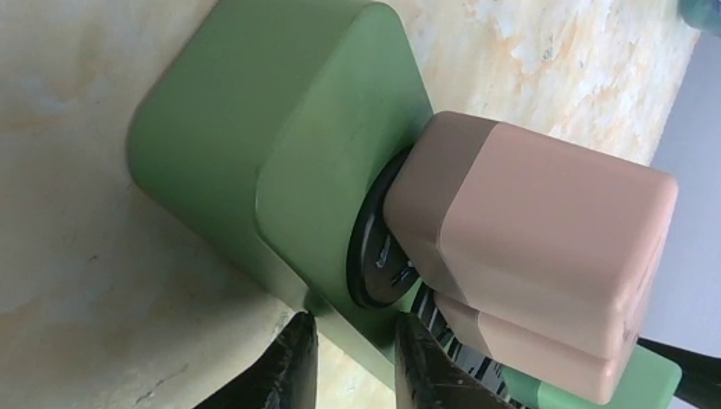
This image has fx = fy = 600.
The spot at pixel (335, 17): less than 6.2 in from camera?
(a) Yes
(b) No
a
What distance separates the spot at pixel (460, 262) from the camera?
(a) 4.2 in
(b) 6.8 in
a
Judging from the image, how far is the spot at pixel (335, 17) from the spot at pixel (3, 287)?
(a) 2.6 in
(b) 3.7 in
a
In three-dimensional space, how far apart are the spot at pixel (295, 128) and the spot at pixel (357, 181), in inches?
0.8 in
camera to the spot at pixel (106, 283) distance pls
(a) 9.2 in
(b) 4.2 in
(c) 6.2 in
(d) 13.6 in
b
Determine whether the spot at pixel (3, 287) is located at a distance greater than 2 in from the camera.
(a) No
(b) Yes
b
